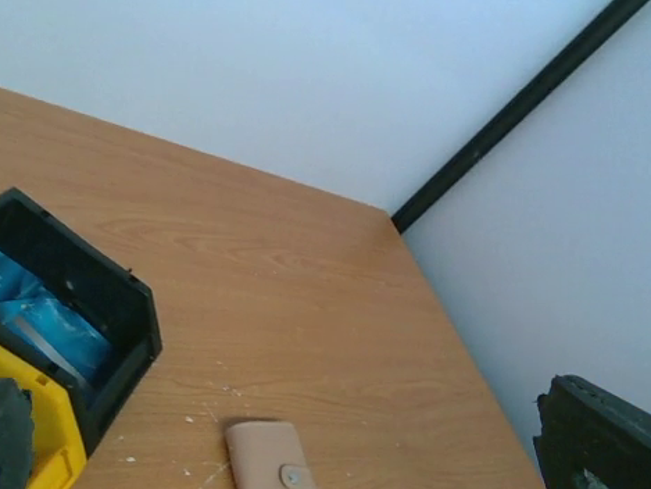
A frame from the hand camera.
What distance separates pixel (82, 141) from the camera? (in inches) 24.8 inches.
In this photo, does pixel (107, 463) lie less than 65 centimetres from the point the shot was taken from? Yep.
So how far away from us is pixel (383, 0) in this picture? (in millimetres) 697 millimetres.
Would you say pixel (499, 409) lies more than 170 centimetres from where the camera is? Nope.
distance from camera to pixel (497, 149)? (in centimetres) 100.0 centimetres.
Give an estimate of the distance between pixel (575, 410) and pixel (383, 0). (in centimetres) 70.0 centimetres.
